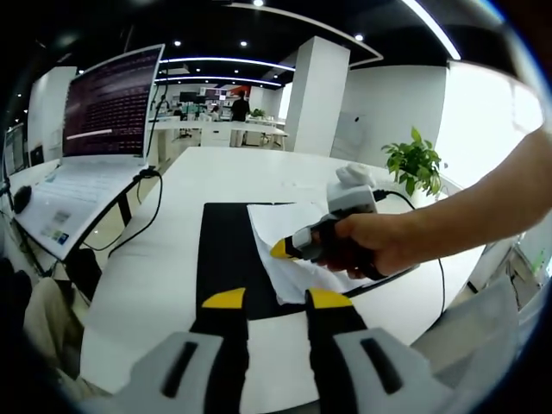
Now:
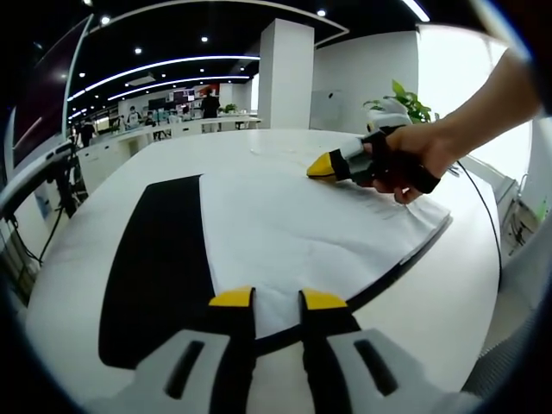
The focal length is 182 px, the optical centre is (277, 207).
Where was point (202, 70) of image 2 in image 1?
[236, 71]
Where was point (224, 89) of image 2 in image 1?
[255, 92]
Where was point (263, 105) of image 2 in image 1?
[292, 119]
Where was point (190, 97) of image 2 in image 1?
[221, 97]
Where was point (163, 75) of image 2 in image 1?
[197, 69]
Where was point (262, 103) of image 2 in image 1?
[291, 116]
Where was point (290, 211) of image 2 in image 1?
hidden
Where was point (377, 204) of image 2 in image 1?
hidden
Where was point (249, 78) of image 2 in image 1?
[281, 85]
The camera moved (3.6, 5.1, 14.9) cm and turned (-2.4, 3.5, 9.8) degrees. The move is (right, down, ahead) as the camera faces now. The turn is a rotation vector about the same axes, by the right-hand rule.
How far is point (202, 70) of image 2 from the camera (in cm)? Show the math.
In image 1: (236, 71)
Lens distortion: too large to triangulate
Estimated depth ≈ 464.7 cm
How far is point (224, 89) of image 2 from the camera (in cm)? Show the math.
In image 1: (255, 92)
Lens distortion: too large to triangulate
Estimated depth ≈ 561.3 cm
